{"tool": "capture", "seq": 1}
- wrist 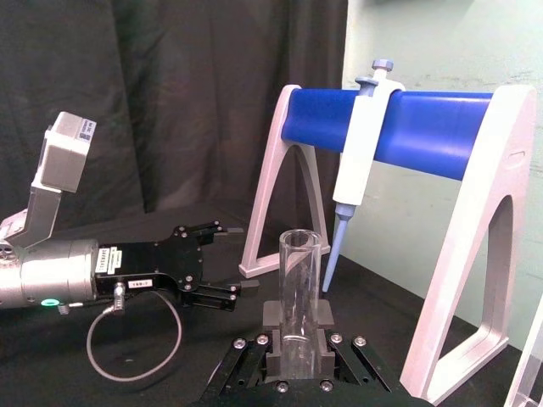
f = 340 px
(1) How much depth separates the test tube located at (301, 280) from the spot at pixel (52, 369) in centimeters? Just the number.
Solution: 21
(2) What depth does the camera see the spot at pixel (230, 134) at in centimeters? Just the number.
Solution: 79
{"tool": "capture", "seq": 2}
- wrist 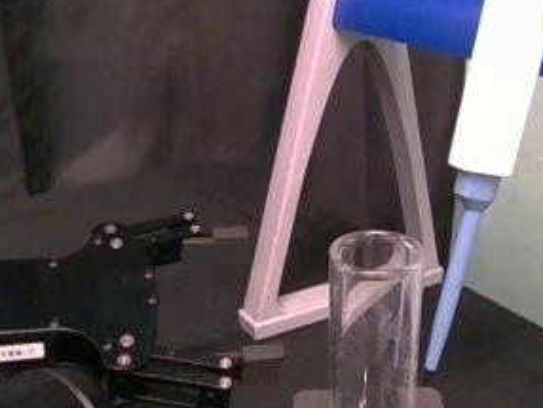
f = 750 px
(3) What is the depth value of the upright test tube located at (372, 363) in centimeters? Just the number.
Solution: 14
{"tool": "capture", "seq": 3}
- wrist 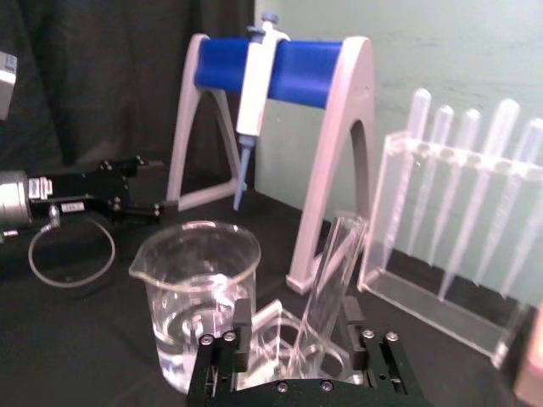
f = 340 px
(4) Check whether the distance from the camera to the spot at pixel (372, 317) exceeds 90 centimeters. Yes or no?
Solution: No.
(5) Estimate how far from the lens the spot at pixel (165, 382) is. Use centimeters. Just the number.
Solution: 29
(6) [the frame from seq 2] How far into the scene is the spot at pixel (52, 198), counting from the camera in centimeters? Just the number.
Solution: 74
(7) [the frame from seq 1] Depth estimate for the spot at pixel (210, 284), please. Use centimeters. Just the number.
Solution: 32
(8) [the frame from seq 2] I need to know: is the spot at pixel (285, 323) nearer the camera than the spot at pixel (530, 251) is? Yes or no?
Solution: Yes.
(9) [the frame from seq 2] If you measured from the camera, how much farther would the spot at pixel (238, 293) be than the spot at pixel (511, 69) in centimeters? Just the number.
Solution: 26
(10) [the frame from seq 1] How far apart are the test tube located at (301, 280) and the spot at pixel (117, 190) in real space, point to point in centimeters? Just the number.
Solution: 66
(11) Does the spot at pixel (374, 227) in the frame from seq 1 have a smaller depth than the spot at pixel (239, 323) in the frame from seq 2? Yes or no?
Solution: No.
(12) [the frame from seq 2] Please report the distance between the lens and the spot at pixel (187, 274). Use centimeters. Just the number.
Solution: 60
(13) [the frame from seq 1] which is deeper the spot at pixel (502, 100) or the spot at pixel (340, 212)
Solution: spot at pixel (340, 212)
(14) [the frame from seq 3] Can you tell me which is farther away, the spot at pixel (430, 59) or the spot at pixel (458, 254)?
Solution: spot at pixel (430, 59)
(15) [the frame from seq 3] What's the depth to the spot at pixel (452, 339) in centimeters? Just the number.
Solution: 34
